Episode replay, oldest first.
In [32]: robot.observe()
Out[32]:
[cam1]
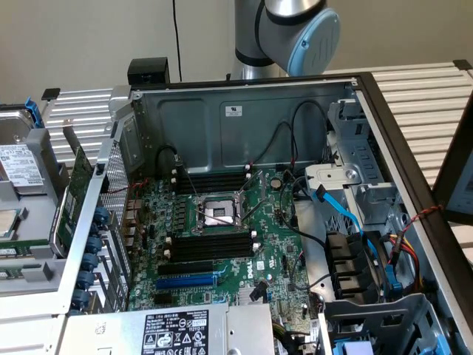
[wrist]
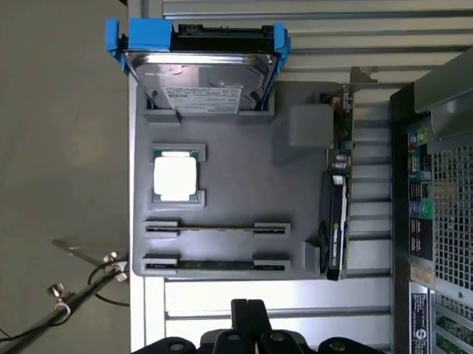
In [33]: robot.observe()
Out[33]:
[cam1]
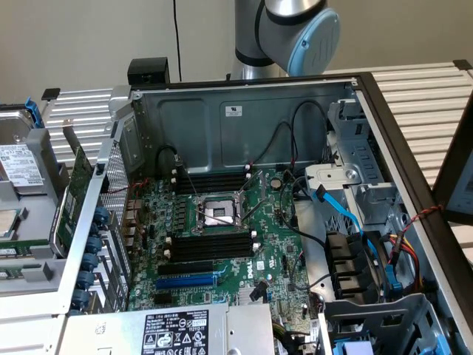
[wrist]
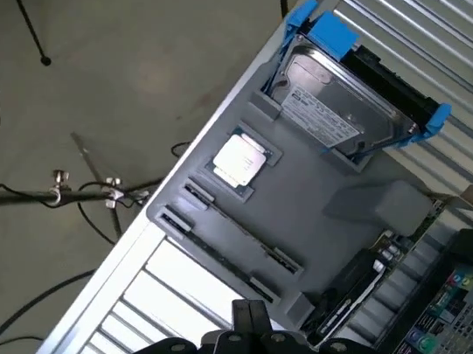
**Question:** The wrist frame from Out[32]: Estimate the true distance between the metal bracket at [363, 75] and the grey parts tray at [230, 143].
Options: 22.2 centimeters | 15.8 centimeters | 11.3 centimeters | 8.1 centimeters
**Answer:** 15.8 centimeters

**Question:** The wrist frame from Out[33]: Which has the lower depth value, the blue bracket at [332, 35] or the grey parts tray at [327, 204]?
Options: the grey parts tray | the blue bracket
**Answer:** the blue bracket

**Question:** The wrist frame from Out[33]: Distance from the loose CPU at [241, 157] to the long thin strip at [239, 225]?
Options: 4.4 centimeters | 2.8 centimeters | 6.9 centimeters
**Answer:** 6.9 centimeters

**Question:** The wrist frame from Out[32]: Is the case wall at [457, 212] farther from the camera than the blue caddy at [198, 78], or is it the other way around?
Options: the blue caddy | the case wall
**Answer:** the case wall

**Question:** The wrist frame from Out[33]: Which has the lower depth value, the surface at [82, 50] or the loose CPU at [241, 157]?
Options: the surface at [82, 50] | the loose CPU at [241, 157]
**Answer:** the loose CPU at [241, 157]

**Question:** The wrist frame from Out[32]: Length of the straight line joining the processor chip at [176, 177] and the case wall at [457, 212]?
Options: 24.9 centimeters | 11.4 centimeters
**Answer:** 24.9 centimeters

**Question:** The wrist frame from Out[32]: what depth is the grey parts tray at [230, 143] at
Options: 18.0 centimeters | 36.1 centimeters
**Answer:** 36.1 centimeters

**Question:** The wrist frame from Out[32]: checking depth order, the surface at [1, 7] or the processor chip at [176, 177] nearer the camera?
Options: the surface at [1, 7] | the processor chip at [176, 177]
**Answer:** the processor chip at [176, 177]

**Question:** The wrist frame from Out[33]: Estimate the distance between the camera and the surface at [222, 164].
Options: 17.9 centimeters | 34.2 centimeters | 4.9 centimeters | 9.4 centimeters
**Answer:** 34.2 centimeters

